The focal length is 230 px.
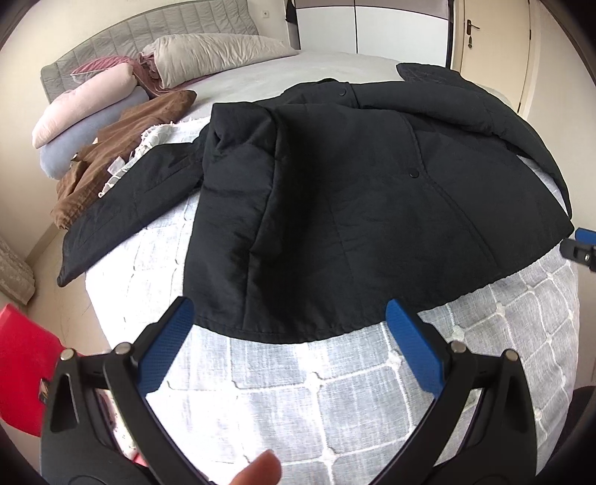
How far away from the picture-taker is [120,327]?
213 mm

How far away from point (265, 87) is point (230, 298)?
74.2 centimetres

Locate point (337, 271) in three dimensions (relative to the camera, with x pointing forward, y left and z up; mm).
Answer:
(214, -47, -34)

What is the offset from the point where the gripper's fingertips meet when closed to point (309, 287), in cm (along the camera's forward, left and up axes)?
(7.7, -2.0, -1.3)

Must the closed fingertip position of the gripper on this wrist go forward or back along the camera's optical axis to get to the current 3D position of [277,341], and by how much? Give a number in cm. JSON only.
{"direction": "forward", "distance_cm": 3.8}

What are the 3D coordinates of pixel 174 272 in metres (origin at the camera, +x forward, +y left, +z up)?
(0.254, 0.139, -0.044)

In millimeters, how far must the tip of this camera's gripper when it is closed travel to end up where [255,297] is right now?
52

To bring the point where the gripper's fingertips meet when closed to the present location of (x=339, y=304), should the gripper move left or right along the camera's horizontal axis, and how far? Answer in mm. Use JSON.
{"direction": "right", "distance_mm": 46}

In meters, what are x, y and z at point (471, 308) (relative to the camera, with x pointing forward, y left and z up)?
(0.175, -0.193, -0.077)

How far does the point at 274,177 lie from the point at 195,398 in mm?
229

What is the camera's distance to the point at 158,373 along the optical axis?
0.069 m

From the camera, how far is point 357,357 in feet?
0.580

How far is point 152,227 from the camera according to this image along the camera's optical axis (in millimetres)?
303

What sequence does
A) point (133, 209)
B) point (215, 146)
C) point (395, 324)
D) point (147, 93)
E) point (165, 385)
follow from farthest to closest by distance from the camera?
point (147, 93), point (133, 209), point (215, 146), point (165, 385), point (395, 324)

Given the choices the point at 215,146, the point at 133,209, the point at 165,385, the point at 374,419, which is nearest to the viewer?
the point at 374,419

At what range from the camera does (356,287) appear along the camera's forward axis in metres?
0.201

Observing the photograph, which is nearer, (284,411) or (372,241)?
(284,411)

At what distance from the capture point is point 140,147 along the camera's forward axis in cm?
43.4

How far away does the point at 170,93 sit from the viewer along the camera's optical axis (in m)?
0.573

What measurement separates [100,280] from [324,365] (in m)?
0.333

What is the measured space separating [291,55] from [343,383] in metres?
1.609

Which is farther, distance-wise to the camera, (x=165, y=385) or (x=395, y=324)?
(x=165, y=385)

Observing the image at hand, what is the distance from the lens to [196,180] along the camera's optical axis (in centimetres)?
31.8

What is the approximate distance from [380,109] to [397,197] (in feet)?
0.570

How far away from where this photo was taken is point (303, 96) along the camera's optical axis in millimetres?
397

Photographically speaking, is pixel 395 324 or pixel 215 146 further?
pixel 215 146

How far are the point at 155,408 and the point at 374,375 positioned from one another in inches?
8.62
